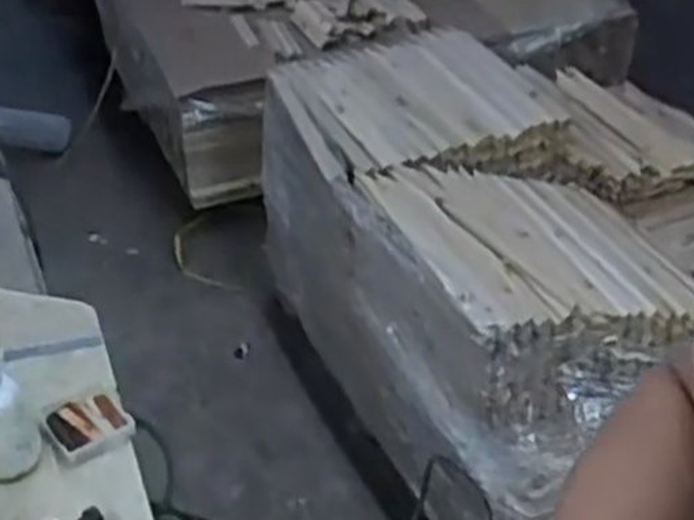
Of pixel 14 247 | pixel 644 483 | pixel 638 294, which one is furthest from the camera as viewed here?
pixel 638 294

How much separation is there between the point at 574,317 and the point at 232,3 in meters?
1.527

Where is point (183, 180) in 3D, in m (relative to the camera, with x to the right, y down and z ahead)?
(-0.382, -0.184, 2.350)

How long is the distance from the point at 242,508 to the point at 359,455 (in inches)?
9.87

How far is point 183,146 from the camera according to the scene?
2288mm

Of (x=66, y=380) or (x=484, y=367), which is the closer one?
(x=66, y=380)

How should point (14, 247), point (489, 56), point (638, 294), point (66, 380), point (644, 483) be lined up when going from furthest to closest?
point (489, 56)
point (638, 294)
point (14, 247)
point (66, 380)
point (644, 483)

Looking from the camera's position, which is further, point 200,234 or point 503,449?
point 200,234

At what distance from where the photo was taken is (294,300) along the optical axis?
1938 millimetres

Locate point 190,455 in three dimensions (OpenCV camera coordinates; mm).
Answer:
(-274, 342, 1735)

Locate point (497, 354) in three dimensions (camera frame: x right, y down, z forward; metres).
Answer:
(0.194, 0.122, 1.288)

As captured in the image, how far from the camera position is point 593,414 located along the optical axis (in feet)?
4.422

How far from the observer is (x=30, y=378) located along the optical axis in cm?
99.2

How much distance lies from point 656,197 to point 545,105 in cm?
26.1

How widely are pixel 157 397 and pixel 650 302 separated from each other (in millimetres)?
913

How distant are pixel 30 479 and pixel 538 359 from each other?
2.245 ft

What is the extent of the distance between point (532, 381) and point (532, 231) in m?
0.273

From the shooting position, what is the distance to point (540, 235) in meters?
1.495

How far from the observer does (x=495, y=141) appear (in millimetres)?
1642

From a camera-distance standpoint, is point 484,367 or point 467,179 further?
point 467,179

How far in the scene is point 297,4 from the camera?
241.9cm

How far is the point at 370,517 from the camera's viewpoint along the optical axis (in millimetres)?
1612

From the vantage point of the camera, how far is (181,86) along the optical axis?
7.396 ft
